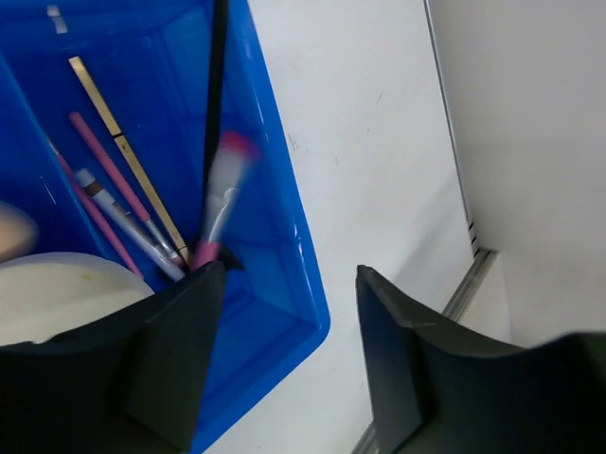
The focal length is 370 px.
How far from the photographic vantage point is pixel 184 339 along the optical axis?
105 mm

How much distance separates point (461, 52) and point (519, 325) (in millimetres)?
524

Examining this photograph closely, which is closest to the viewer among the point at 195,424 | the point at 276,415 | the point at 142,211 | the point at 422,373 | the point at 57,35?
the point at 422,373

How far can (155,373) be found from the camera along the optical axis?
86 millimetres

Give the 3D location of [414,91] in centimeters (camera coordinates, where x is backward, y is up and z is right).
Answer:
(-39.8, 15.0, 12.0)

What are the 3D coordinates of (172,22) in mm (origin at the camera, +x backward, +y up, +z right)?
(-184, 104, -65)

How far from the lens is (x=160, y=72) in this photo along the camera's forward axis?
0.689ft

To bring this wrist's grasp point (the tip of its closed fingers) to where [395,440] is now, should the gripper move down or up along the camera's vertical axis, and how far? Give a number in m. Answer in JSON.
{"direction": "down", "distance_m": 0.033}

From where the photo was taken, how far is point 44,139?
136mm

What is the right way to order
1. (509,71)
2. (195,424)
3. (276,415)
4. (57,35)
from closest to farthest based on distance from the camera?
(195,424)
(57,35)
(276,415)
(509,71)

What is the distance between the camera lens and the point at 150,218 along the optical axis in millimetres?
216

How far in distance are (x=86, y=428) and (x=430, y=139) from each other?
1.436 ft

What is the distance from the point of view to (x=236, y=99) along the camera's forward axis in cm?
17.7

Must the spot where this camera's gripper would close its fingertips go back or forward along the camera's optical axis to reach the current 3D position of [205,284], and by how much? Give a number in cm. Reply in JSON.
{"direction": "back", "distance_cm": 2.1}

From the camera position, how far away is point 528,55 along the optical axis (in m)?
0.413

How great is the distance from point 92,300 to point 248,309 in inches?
4.76

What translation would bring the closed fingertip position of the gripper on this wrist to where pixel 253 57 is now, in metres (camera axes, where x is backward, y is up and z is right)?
(-0.015, 0.094, -0.016)

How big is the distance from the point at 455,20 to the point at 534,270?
15.98 inches

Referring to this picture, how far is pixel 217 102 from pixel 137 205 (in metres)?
0.077

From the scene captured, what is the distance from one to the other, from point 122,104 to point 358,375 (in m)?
0.342

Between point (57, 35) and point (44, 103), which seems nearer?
point (57, 35)

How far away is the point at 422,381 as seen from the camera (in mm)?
67

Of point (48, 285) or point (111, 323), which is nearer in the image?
point (111, 323)

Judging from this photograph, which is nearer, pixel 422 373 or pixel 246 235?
pixel 422 373

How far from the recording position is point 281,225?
20.0 cm

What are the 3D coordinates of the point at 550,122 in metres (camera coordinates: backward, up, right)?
(-0.443, 0.130, 0.298)

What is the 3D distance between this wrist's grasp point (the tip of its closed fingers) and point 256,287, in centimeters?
10.9
